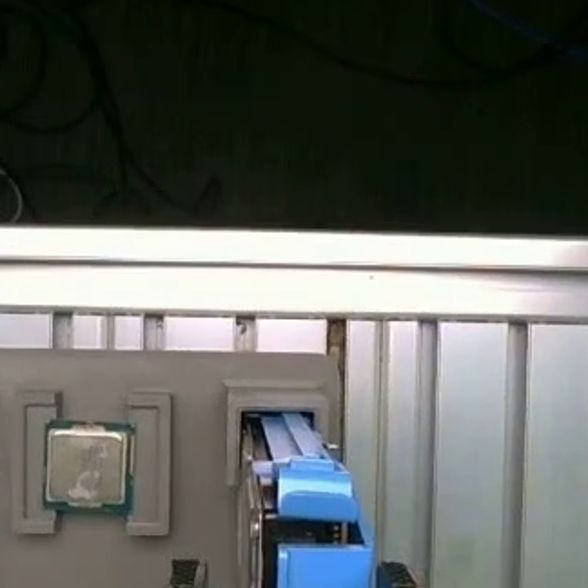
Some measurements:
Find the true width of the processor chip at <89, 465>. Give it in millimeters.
About 35 millimeters across.
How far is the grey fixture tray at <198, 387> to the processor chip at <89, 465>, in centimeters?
It comes to 5.5 centimeters.
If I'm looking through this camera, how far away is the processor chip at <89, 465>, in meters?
About 0.292 meters.
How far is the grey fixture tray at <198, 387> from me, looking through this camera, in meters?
Roughly 0.305 meters.
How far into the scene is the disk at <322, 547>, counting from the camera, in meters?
Approximately 0.156 meters.
